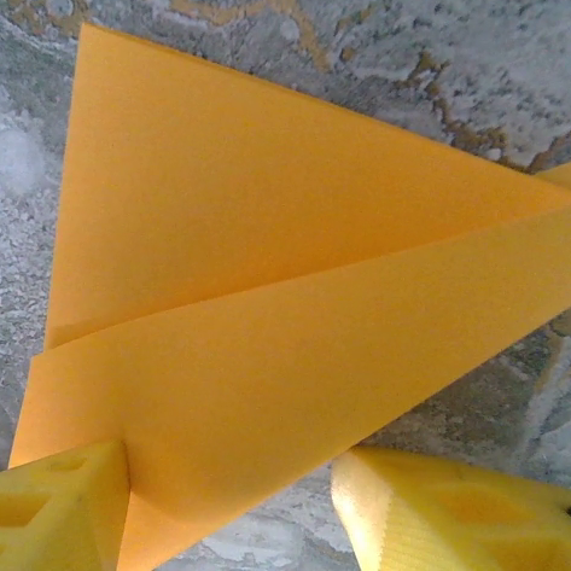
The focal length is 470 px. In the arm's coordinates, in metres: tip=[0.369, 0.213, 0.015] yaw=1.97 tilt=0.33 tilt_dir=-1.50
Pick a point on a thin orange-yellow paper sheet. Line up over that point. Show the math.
Thin orange-yellow paper sheet: at (283, 266)
Going straight down, the gripper lands at: (243, 460)
Gap right in the image ≈ 0.008 m
Gap up in the image ≈ 0.042 m
Image right, in the arm's axes = (cos(yaw), sin(yaw)) = (cos(1.97), sin(1.97)) = (-0.389, 0.921)
Image up, in the arm's axes = (-sin(yaw), cos(yaw)) = (-0.921, -0.389)
Move = gap right × image right + gap up × image up = 0.008 × (-0.389, 0.921) + 0.042 × (-0.921, -0.389) = (-0.042, -0.009) m
Goal = tip + move = (0.369, 0.213) + (-0.042, -0.009) = (0.327, 0.204) m
Length of the move = √((-0.042)² + (-0.009)²) = 0.043 m
Lined up before the move (within 0.02 m)? 0.043 ≥ 0.02, so no
